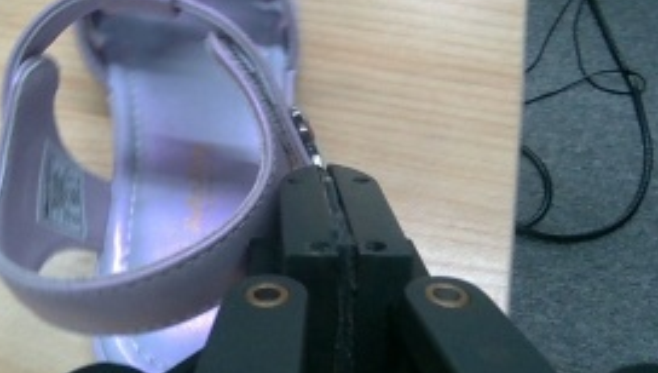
Query: Where along the depth axis is the spot at (156,1), counting from the camera?
Result: 0.123m
Query: distance camera the spot at (390,93)
Result: 0.178m
Query: Check whether the distance from the camera to the spot at (276,3) exceeds 0.3m. Write 1 for yes and 0 for no.
Result: 0
Query: Q: distance between the spot at (390,93) and the spot at (441,294)?
Result: 0.112m
Query: How far from the spot at (625,73) is the spot at (276,3)?
Result: 0.996m
Query: Say the depth of the spot at (105,158).
Result: 0.163m
Query: Is distance camera to the spot at (441,294) smaller than 0.04m? Write 1 for yes and 0 for no.
Result: 0
